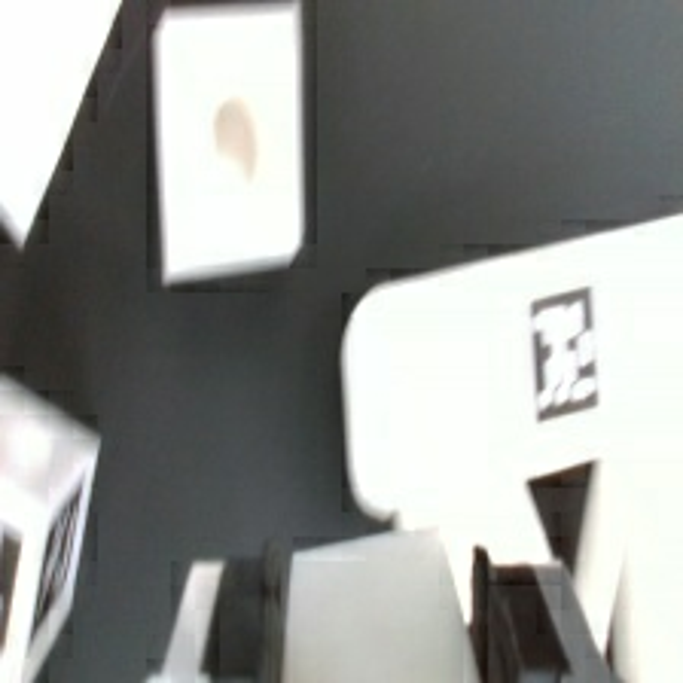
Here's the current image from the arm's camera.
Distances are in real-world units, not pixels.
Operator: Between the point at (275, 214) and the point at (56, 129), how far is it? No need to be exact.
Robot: 0.07 m.
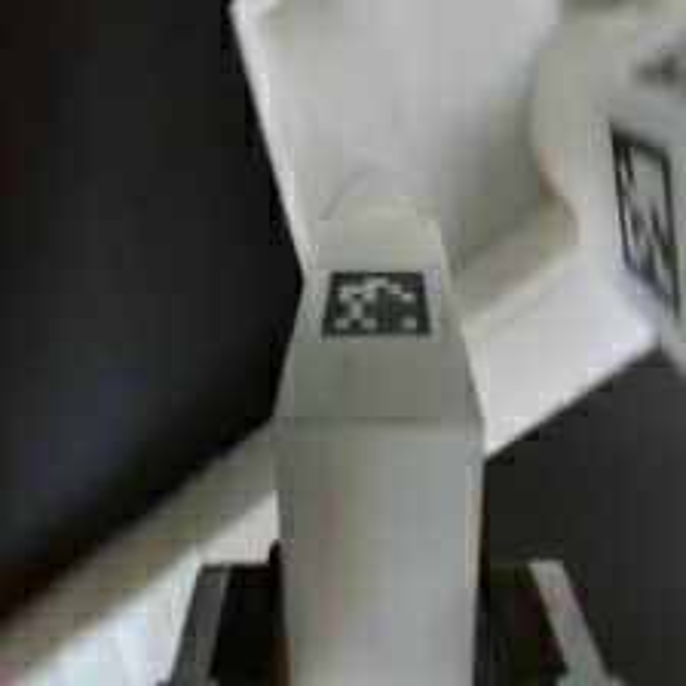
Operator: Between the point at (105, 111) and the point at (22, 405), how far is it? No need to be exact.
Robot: 0.07 m.
